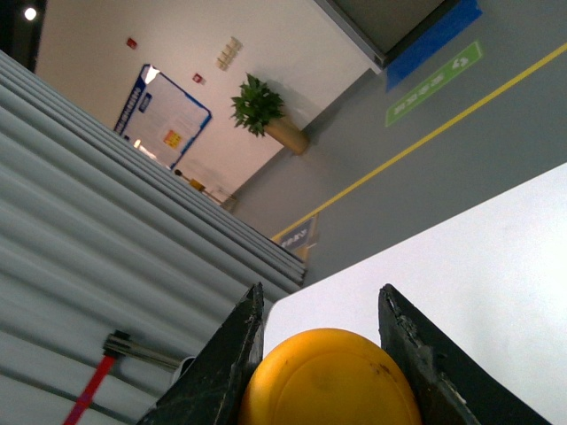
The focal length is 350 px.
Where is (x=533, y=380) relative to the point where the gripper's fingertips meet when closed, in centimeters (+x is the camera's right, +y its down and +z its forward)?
(21.6, 12.5, 21.4)

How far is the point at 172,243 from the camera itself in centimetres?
175.1

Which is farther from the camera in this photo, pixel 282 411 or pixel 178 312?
pixel 178 312

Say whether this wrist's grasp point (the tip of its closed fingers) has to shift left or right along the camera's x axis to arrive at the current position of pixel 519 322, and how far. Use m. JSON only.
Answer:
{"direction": "right", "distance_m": 0.229}

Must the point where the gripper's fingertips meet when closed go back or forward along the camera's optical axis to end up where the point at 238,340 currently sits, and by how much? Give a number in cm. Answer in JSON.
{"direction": "back", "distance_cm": 2.9}

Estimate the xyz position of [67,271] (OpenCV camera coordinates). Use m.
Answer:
(-0.906, 0.228, 1.463)

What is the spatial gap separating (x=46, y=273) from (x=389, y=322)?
65.20 inches

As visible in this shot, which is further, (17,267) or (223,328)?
(17,267)

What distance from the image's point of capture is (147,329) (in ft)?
5.006

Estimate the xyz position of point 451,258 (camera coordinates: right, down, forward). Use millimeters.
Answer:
(223, 55, 469)

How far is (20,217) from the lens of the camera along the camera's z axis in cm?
140.9

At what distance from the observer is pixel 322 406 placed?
6.7cm

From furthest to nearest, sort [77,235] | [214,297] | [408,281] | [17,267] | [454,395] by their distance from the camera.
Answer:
1. [214,297]
2. [77,235]
3. [17,267]
4. [408,281]
5. [454,395]

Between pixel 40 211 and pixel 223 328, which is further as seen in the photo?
pixel 40 211

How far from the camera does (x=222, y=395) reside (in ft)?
0.198

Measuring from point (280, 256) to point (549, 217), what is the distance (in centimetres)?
187.3

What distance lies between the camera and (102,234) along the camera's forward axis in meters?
1.561

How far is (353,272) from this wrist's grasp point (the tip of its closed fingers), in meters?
0.547

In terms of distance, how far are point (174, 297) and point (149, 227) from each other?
1.186ft

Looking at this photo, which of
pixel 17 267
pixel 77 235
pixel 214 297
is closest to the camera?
pixel 17 267

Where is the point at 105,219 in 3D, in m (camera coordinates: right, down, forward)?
(-0.828, 0.011, 1.627)

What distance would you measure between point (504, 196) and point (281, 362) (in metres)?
0.486

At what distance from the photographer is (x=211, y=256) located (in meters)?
1.857

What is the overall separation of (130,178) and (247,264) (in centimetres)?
77.0

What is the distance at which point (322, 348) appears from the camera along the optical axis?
73mm

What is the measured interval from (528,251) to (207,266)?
1591 millimetres

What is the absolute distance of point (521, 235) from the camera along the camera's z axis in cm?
40.7
